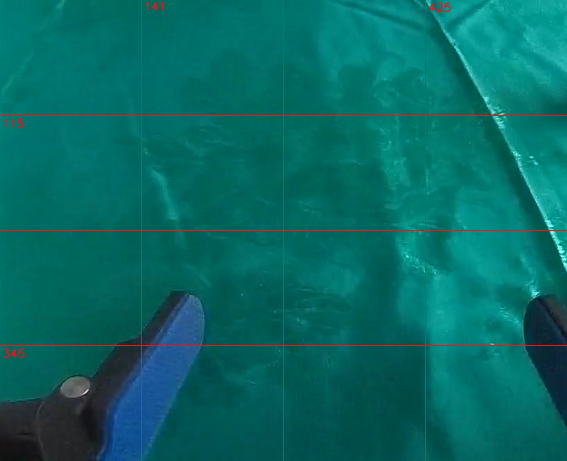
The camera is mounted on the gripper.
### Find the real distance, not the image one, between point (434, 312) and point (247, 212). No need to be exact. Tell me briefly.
The distance is about 7 centimetres.

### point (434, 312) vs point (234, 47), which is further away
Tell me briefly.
Point (234, 47) sits farther back.

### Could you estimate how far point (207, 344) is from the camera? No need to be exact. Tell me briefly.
The camera is 13 centimetres from point (207, 344).

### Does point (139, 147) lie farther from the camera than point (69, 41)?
nope

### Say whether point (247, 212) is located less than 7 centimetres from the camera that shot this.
nope

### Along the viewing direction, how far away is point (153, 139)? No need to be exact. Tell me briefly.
Roughly 17 centimetres from the viewpoint.

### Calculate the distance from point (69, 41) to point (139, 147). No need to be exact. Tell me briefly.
Close to 11 centimetres.

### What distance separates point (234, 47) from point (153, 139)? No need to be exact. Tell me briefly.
Close to 7 centimetres.

